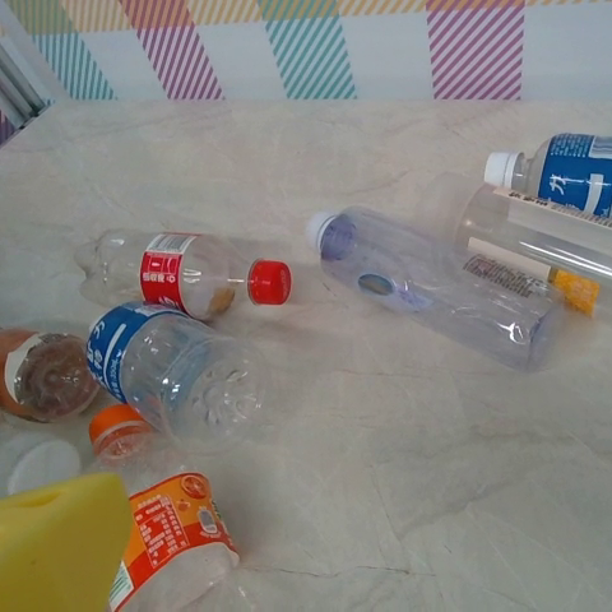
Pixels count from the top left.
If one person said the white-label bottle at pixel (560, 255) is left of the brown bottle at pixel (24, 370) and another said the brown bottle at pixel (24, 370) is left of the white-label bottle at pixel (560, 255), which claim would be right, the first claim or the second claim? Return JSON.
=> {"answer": "the second claim"}
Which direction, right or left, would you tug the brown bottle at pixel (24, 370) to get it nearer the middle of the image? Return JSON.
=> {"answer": "right"}
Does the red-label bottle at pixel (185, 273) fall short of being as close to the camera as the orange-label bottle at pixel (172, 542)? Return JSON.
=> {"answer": "yes"}
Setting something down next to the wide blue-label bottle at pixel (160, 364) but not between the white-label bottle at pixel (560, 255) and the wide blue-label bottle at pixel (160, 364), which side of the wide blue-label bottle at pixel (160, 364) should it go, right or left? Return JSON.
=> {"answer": "left"}
